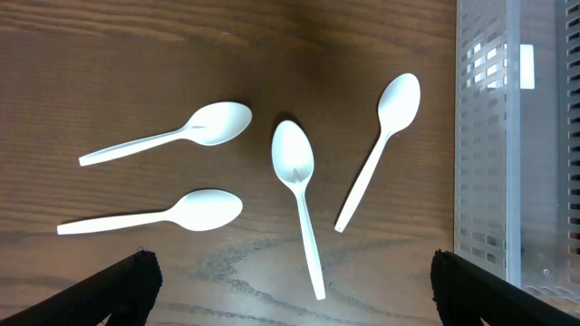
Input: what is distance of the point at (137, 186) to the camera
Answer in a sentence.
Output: I'd estimate 0.274 m.
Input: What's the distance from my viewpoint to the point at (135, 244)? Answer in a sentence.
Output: I'd say 0.271 m.
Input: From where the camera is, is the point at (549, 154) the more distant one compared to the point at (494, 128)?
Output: Yes.
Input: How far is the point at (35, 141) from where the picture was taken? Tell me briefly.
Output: About 0.273 m.
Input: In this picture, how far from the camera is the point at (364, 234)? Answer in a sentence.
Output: It's roughly 0.279 m from the lens.
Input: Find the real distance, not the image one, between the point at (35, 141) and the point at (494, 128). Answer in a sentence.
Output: That's roughly 0.397 m.
